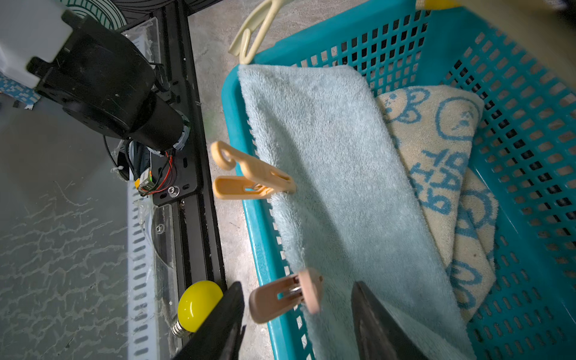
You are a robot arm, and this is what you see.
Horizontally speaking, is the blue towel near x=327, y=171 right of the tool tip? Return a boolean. true
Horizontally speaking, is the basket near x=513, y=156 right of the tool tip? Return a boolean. true
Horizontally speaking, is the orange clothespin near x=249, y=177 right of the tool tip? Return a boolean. false
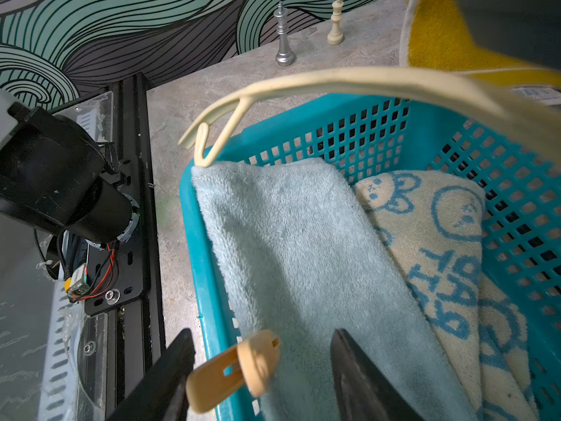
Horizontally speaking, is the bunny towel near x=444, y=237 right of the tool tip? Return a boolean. true
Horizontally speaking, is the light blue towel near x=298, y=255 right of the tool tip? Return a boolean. true
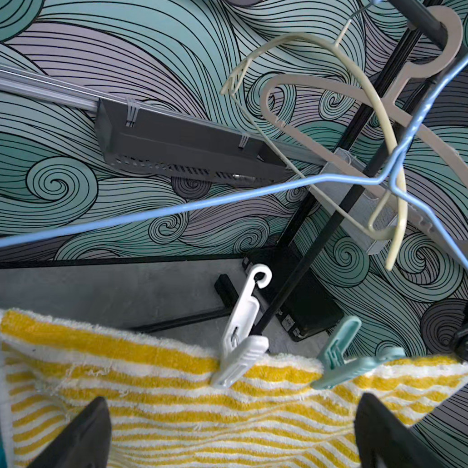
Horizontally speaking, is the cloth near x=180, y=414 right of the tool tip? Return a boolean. false
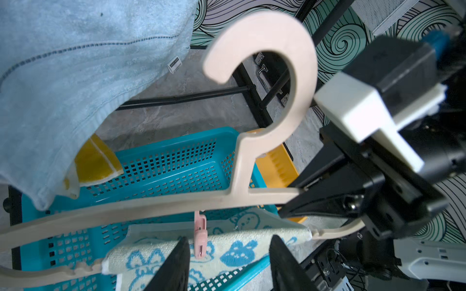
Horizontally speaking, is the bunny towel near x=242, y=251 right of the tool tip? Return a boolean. true
